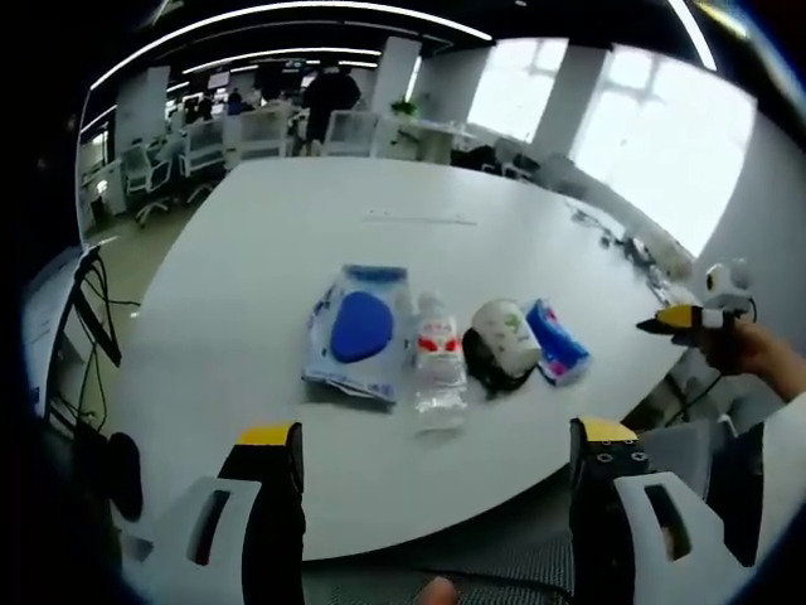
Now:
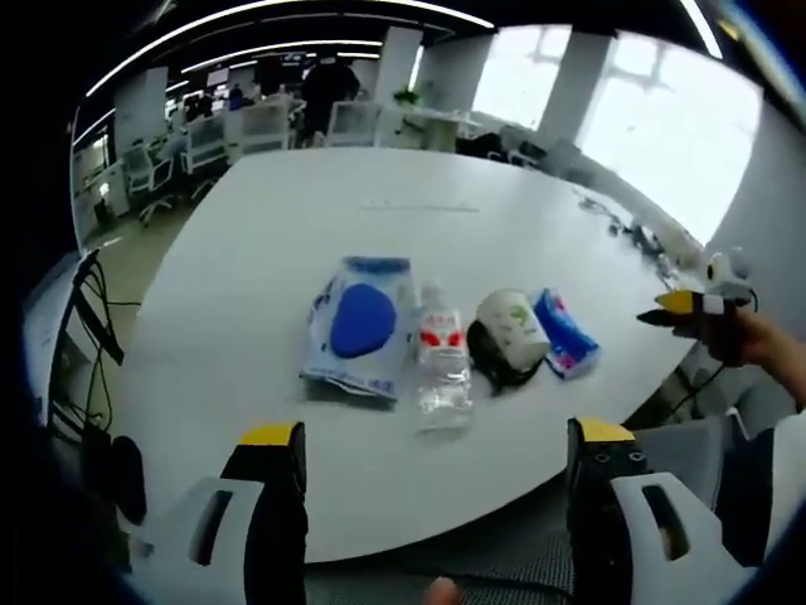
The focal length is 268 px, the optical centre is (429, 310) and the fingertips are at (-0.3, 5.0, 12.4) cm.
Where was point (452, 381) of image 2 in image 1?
[448, 385]
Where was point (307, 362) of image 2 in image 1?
[309, 365]
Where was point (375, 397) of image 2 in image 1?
[374, 399]
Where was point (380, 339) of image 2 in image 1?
[379, 345]
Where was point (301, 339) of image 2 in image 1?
[302, 343]
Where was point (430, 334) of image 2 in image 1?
[427, 340]
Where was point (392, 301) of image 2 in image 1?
[390, 309]
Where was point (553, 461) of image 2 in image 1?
[545, 464]
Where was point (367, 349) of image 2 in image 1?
[366, 354]
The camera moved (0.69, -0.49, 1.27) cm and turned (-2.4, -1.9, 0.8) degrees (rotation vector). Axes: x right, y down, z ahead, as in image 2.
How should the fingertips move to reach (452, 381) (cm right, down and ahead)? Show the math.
Match in image 1: (448, 385)
Lens distortion: small
Corrected for the turn = (448, 385) rotated by (2.4, 1.9, -0.8) degrees = (458, 373)
Disparity in y = 373 − 381 = -8 px, too small to triangulate
Depth ≈ 25.7 cm
Right of the camera ≈ 2.3 cm
Down from the camera ≈ 7.0 cm
Offset = (right, down, depth) − fingertips = (2.3, 7.0, 25.7) − (-0.3, 5.0, 12.4) = (2.6, 2.0, 13.3) cm
Is that point where the fingertips would close? no
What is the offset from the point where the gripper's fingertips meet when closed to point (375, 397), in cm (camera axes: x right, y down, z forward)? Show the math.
Match in image 1: (374, 399)
Lens distortion: too large to triangulate
Depth ≈ 26.5 cm
Right of the camera ≈ -5.6 cm
Down from the camera ≈ 9.0 cm
Offset = (right, down, depth) − fingertips = (-5.6, 9.0, 26.5) − (-0.3, 5.0, 12.4) = (-5.3, 4.0, 14.1) cm
Is that point where the fingertips would close? no
